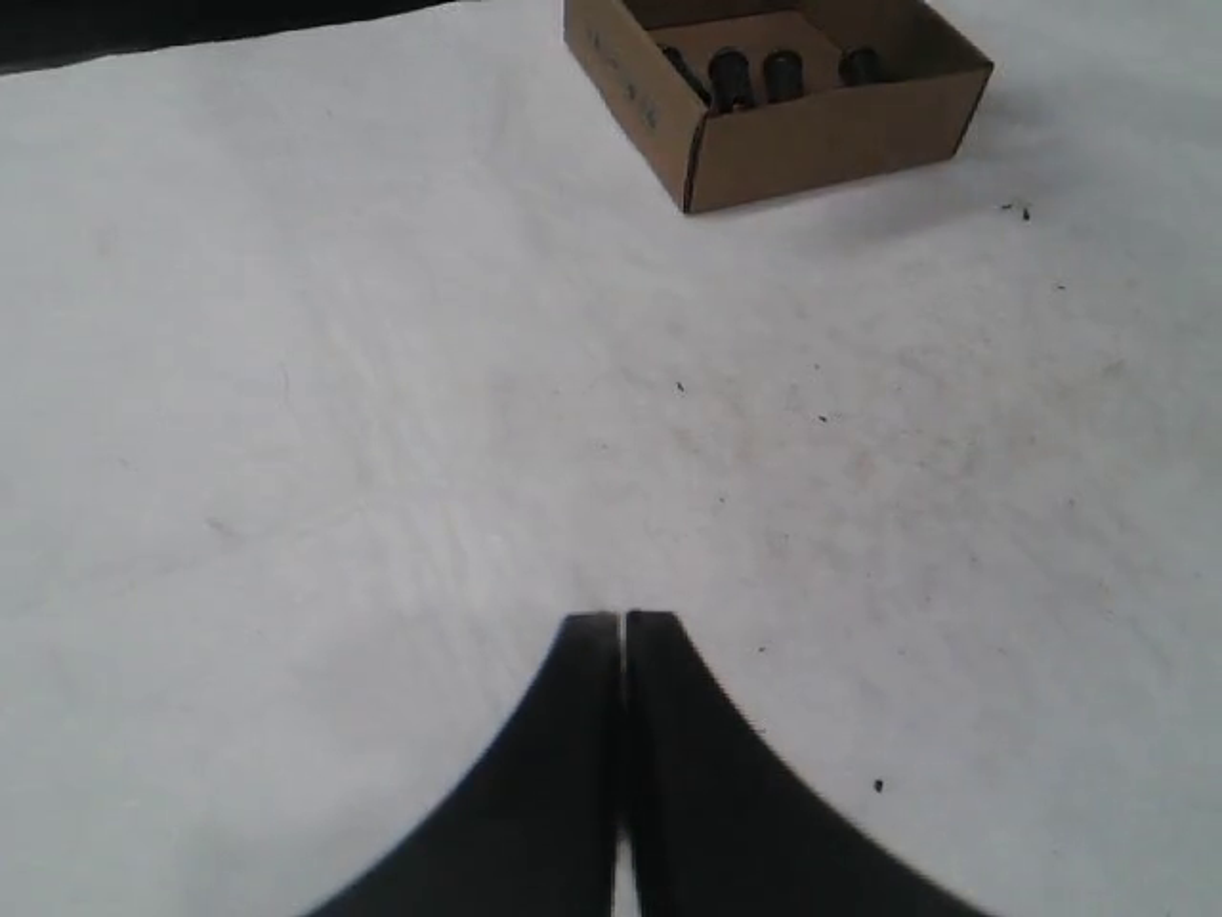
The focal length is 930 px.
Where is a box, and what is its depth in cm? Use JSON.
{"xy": [821, 144], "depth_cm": 42.7}
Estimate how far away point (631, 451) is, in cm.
34.1
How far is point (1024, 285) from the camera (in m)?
0.41
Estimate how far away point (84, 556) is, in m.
0.30
